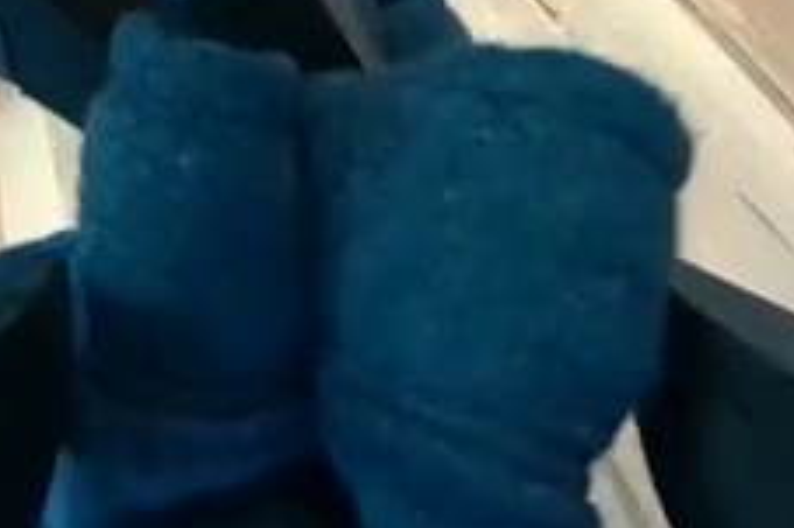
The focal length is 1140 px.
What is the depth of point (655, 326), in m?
0.089
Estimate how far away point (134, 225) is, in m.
0.094
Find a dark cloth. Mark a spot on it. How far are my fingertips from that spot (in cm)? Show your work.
Where the fingertips would meet: at (361, 312), depth ≈ 11.0 cm
Dark cloth: at (369, 250), depth ≈ 9.2 cm
Forward = object depth - fingertip depth = 9.2 - 11.0 = -1.8 cm
Right of the fingertips ≈ -0.1 cm
Down from the fingertips ≈ -0.8 cm
Total distance = √(forward² + right² + down²) = √((-1.8)² + (-0.1)² + (-0.8)²) = 2.0 cm
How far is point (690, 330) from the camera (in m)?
0.091
